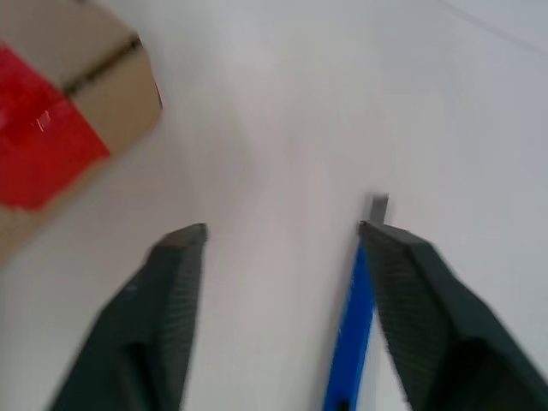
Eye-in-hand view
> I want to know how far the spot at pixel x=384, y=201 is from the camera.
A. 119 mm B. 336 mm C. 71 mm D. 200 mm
D. 200 mm
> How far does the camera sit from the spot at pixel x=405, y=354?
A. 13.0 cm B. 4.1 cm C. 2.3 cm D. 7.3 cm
D. 7.3 cm
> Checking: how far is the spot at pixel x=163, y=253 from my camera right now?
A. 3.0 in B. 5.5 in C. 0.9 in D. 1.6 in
A. 3.0 in
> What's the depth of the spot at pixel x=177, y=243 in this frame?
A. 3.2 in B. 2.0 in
A. 3.2 in
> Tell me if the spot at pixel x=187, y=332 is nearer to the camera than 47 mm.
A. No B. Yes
A. No
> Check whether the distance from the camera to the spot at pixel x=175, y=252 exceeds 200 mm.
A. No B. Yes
A. No
